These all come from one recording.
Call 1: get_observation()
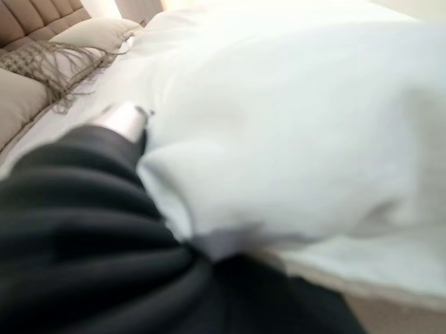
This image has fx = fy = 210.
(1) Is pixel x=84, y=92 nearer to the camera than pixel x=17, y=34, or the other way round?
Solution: pixel x=84, y=92
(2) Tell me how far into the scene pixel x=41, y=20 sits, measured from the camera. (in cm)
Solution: 104.9
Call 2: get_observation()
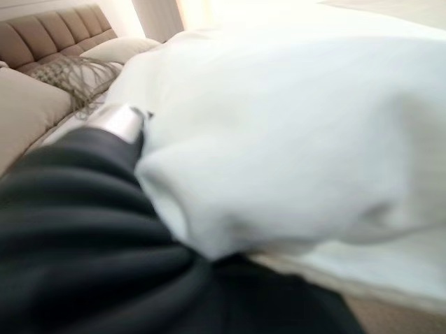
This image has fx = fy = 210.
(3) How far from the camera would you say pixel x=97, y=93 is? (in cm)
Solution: 84.2
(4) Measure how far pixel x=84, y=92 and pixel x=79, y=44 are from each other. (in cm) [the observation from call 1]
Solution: 37.7
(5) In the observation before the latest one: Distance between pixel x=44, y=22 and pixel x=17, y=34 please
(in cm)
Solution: 22.6
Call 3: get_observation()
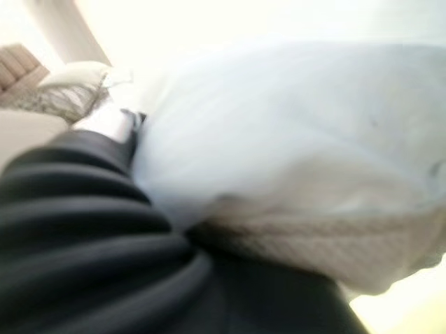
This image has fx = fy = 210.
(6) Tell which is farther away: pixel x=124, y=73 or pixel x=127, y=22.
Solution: pixel x=127, y=22
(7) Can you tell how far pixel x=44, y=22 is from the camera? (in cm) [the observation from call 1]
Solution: 106.7
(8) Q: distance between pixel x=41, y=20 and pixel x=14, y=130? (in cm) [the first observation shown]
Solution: 91.4
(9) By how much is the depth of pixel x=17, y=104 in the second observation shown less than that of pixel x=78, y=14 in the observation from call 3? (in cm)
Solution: 131.9
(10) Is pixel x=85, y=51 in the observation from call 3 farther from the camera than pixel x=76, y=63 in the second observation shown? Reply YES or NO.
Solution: YES
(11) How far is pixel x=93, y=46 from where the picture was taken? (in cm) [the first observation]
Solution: 94.1
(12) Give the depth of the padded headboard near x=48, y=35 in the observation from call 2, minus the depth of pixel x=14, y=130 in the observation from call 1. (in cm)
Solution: 44.7
